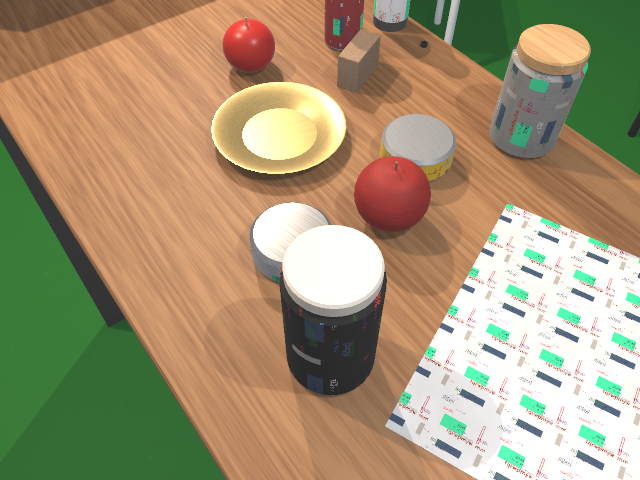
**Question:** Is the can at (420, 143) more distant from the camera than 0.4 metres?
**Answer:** Yep.

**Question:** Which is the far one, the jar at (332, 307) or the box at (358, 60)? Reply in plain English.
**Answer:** The box is farther.

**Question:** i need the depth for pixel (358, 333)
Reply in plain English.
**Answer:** It's roughly 0.449 metres from the lens.

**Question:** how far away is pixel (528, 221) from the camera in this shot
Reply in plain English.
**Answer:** Looks like 0.656 metres.

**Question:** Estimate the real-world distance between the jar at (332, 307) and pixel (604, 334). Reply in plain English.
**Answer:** 0.308 metres or so.

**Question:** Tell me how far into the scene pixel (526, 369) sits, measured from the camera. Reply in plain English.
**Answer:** 0.550 metres from the camera.

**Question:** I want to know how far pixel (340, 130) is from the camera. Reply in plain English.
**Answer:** 0.720 metres, roughly.

